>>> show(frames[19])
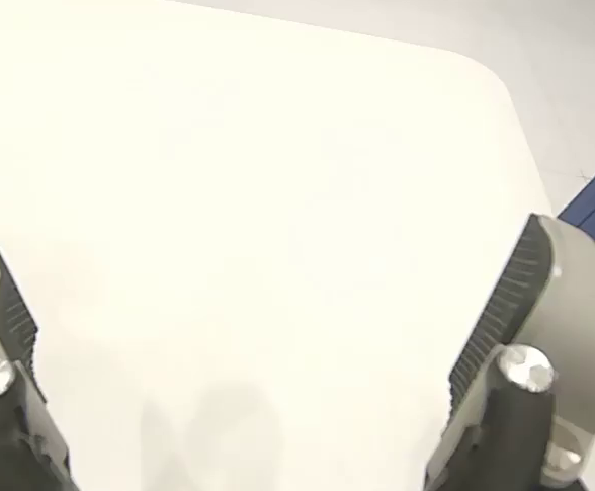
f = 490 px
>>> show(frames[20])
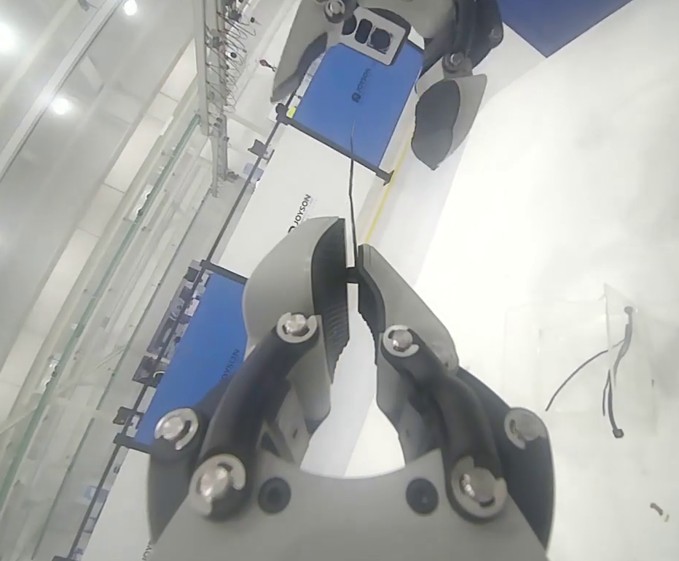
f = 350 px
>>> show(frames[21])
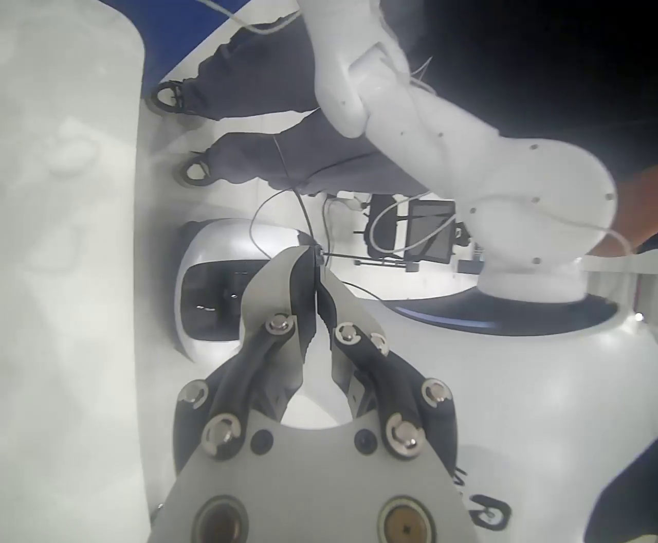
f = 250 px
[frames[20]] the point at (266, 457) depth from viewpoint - 2.7 inches
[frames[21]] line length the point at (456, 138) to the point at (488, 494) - 12.5 inches
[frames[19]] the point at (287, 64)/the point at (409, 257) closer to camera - the point at (409, 257)
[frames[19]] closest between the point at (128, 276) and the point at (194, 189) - the point at (128, 276)
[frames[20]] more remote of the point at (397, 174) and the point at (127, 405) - the point at (127, 405)
